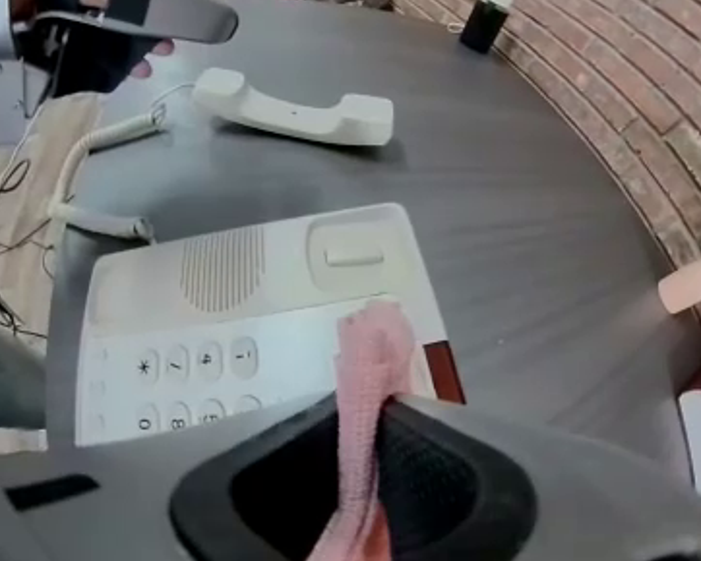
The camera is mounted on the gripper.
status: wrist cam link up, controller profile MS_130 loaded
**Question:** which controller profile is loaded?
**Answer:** MS_130

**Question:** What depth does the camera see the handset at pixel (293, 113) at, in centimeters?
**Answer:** 27 cm

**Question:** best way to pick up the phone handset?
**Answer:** Grip it around the middle, mind the cord

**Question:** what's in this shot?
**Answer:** A gripper holds a pink cloth over a white corded desk phone whose handset is off the hook on a dark grey table, with a brick wall behind.

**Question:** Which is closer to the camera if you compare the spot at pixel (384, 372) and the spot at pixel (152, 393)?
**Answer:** the spot at pixel (384, 372)

